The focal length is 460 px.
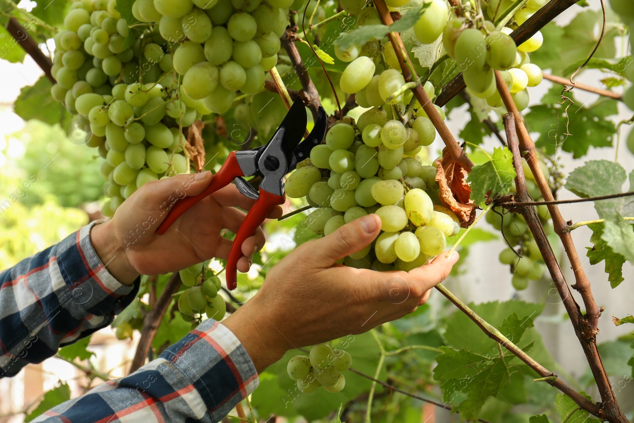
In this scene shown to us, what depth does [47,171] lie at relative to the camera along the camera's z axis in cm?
533

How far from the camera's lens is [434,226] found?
442mm

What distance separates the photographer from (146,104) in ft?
2.12

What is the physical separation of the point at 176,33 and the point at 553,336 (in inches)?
42.7

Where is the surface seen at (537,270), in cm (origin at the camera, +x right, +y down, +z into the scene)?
(39, 11, 81)

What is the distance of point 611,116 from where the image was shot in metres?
0.96

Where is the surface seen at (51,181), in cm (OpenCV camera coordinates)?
(-324, -37, 561)

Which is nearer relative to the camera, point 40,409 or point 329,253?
point 329,253

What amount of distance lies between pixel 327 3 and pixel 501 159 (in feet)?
1.97

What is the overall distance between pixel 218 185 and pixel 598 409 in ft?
1.61

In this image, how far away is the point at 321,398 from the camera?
884 millimetres

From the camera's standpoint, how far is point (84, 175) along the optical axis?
556 centimetres

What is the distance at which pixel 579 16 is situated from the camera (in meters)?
0.83

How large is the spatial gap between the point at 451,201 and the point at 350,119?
0.13 metres

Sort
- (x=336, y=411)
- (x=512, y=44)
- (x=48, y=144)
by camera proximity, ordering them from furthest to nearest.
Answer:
(x=48, y=144) > (x=336, y=411) > (x=512, y=44)

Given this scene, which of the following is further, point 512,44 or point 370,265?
point 370,265

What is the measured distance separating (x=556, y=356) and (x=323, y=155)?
923mm

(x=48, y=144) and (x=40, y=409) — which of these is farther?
(x=48, y=144)

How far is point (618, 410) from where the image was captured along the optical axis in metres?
0.47

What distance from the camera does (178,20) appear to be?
0.43 meters

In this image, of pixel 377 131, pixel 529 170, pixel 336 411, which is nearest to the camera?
pixel 377 131

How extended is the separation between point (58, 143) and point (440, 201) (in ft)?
19.2

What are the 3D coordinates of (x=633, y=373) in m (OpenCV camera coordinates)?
(0.37, 0.19, 0.54)
